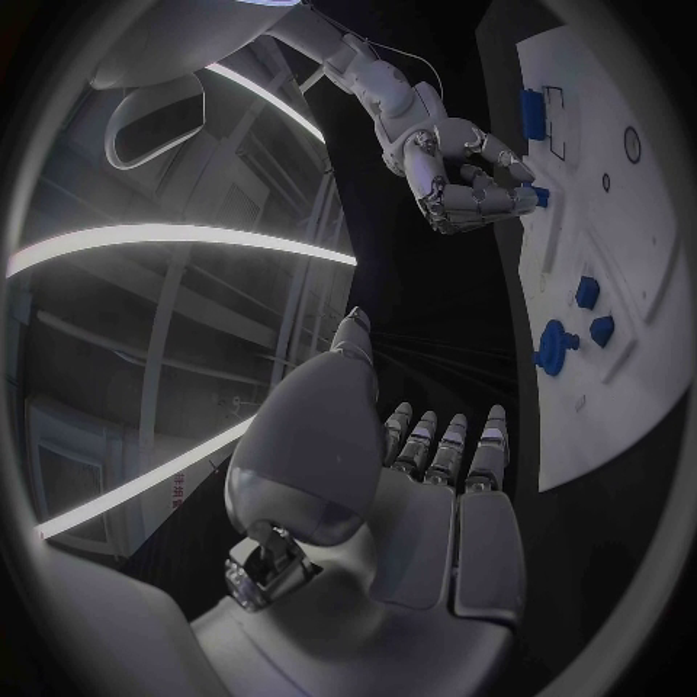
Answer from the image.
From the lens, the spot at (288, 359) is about 8 feet away.
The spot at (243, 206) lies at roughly 7 feet from the camera.
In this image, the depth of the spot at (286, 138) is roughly 8 feet.
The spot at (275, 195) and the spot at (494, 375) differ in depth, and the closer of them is the spot at (494, 375).
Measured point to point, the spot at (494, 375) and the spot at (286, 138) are 12 feet apart.
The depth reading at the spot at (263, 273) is 7 feet.
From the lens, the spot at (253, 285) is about 7 feet away.
